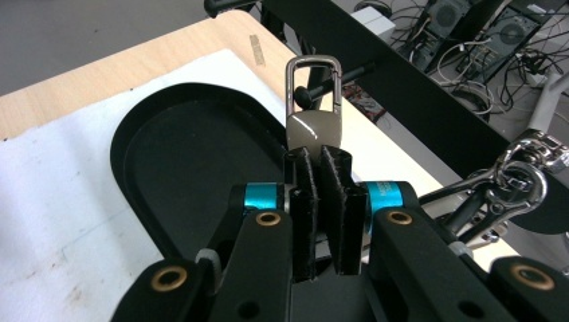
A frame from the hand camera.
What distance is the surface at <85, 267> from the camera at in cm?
about 23.9 centimetres
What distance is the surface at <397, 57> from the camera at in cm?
about 11.5 centimetres
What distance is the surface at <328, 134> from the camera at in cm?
about 11.3 centimetres
